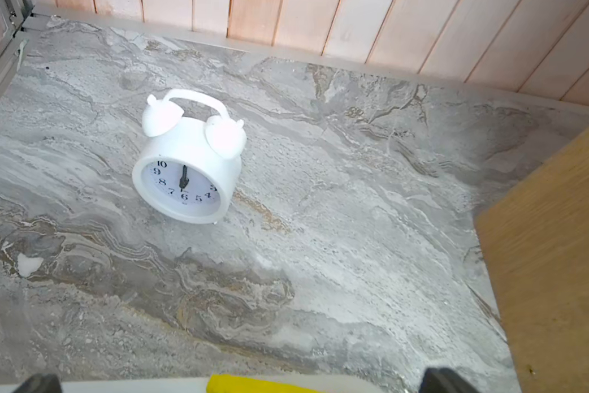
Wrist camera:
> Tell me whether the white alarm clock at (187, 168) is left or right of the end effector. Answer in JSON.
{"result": "left"}
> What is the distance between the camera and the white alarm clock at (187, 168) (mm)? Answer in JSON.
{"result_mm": 310}
